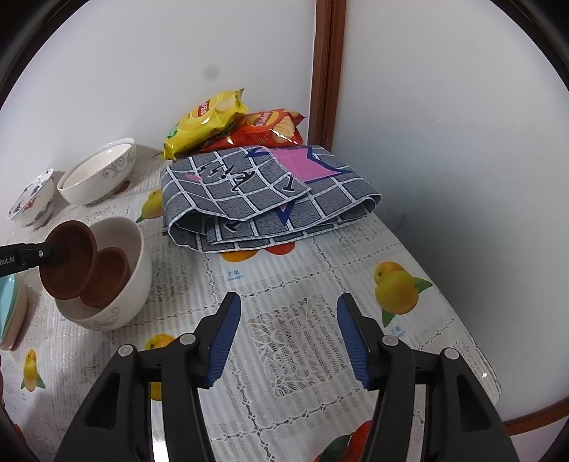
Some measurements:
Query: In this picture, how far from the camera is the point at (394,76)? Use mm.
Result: 282 millimeters
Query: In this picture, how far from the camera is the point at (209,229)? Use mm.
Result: 224 millimeters
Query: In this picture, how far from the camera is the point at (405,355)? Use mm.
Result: 64 millimeters
